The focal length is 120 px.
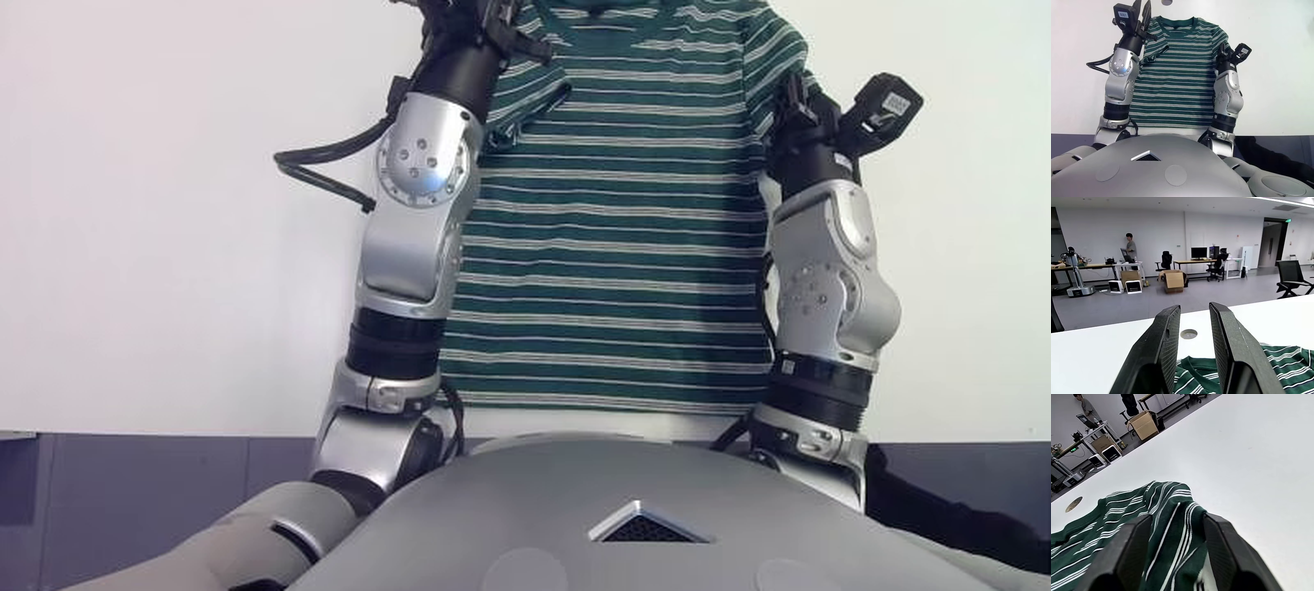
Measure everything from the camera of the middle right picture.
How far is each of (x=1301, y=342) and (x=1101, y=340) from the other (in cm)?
58.0

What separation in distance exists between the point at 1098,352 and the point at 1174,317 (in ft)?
1.203

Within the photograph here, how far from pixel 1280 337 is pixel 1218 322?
405 millimetres

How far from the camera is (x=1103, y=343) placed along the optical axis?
36.7 centimetres

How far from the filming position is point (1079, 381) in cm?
26.4

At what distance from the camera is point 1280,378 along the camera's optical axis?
0.805ft

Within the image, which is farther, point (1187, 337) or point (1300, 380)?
point (1187, 337)

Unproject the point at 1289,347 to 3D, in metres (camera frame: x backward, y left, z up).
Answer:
(-0.315, -0.260, -0.115)

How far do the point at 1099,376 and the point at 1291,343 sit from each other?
0.481 metres

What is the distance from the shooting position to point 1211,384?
9.32 inches

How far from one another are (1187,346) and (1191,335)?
0.052 meters

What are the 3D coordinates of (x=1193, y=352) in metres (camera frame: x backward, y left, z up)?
(-0.322, -0.016, -0.131)

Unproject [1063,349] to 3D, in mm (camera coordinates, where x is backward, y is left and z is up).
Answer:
(-347, 350, -135)

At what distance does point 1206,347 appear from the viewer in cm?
33.9

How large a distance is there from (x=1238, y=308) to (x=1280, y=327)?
0.171 m

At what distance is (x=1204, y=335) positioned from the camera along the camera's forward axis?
391mm

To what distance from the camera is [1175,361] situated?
7.6 centimetres

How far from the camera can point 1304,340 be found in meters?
0.351

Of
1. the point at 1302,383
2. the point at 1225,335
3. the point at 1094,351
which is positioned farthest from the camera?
the point at 1094,351

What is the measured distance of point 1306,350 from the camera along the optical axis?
29.6 centimetres

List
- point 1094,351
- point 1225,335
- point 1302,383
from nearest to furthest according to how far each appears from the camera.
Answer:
1. point 1225,335
2. point 1302,383
3. point 1094,351

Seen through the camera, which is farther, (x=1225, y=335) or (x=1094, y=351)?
(x=1094, y=351)

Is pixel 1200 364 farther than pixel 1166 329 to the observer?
Yes
